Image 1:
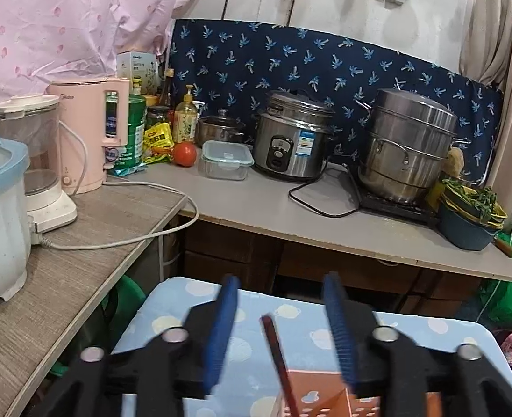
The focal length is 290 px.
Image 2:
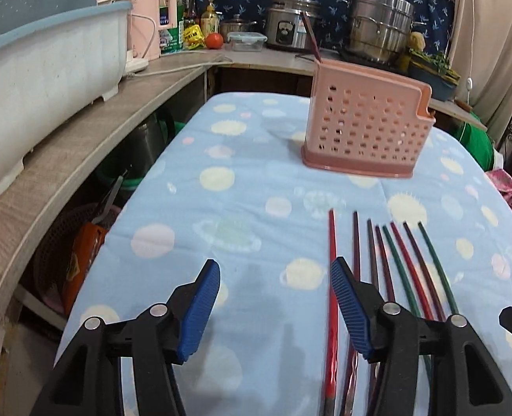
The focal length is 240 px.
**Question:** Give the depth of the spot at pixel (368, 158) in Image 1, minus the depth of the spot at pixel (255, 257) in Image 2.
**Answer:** 59.0 centimetres.

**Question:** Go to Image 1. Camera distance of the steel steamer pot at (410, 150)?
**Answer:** ~70.2 centimetres.

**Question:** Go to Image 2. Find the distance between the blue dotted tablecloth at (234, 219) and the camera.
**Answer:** ~25.9 centimetres.

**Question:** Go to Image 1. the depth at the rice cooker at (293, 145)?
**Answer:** ~83.9 centimetres.

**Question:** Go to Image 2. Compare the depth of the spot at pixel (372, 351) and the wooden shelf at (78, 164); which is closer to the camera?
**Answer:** The spot at pixel (372, 351).

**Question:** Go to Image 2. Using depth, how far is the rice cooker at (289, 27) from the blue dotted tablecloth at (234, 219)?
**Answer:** ~89.7 centimetres.

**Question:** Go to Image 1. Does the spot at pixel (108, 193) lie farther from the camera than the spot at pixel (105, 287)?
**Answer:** Yes.

